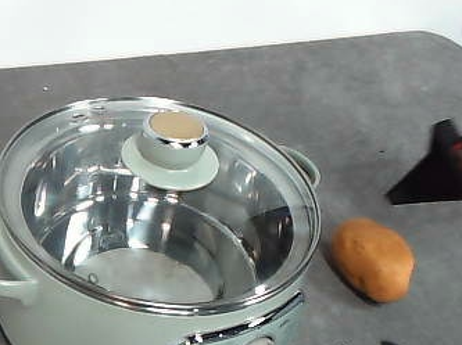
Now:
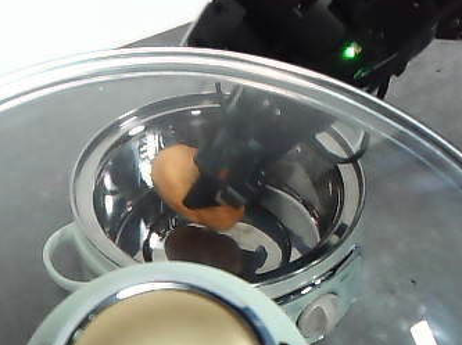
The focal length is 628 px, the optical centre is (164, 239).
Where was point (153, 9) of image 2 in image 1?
[114, 28]
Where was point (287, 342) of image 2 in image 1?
moved
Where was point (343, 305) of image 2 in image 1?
out of view
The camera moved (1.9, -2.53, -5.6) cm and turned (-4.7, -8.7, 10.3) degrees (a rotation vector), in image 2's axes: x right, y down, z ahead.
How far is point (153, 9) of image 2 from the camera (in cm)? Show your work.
In image 1: (114, 28)
Lens distortion: small
Without the rotation = (114, 28) rotated by (4.7, 8.7, -10.3) degrees = (166, -25)
Disparity in y = -25 - 9 = -34 px
Pixels from centre = -25 - 239 = -264 px
Depth = (focal length * move down - pixels from centre * move ahead) / disparity = (628 * (-2.53) - (-264) * (-5.6)) / (-34) = (-1588.84 - 1478.4) / (-34) = -3067.24 / (-34) = 90.2 cm
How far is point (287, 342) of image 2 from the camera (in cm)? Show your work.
In image 1: it moved, so can't triangulate
Depth ≈ 12.5 cm
